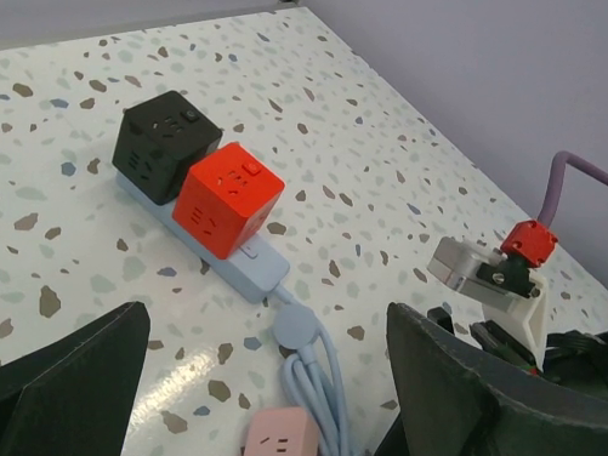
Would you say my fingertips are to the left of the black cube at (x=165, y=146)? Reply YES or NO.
NO
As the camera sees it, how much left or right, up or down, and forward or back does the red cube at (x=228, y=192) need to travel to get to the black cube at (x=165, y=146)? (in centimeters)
left by 4.7, then up by 3.5, then back by 0.1
